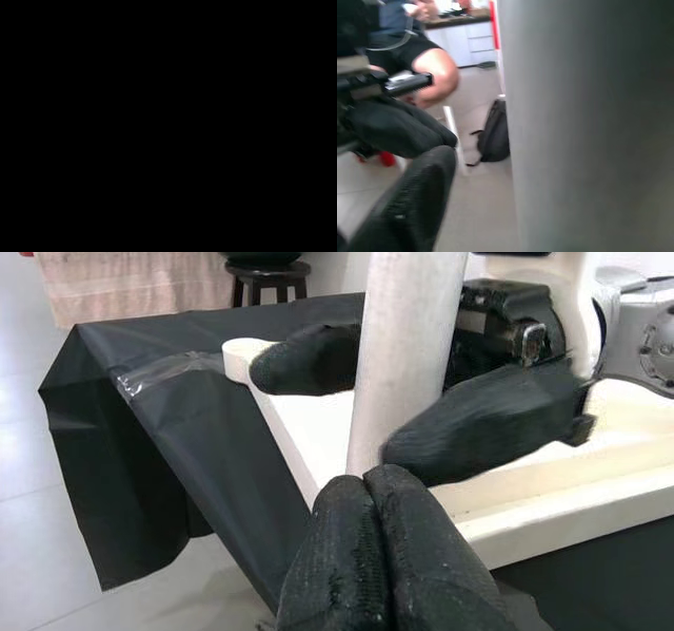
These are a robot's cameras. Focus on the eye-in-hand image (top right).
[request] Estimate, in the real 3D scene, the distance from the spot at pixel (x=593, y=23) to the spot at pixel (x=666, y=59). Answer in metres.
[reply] 0.038 m.
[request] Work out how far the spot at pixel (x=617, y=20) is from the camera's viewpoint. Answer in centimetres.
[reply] 9.8 cm.
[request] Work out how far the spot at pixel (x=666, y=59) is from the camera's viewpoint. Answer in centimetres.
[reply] 10.0 cm.
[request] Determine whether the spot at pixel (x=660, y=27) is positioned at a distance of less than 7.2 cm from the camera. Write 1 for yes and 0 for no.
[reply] 0
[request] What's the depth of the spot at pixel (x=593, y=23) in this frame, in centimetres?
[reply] 10.1 cm.
